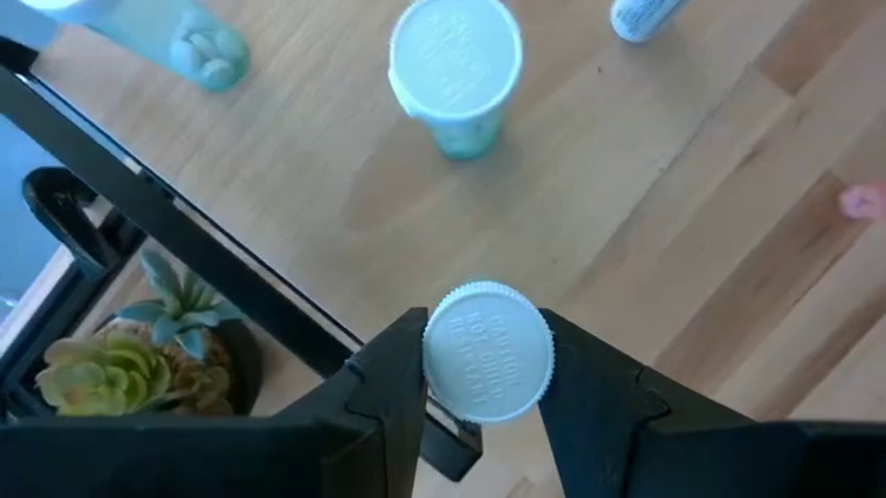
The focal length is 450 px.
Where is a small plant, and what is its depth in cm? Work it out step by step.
Location: (103, 378)
Edge pixels: (38, 383), (168, 368)
Size in pixels = √((168 − 38)² + (383 − 368)²) = 131 px
True size ≈ 6.5 cm
Distance = focal length × true size ÷ size in pixels = 450 × 6.5 ÷ 131 = 22.3 cm
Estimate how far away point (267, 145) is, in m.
0.153
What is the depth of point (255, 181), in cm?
15.4
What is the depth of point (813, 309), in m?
0.281
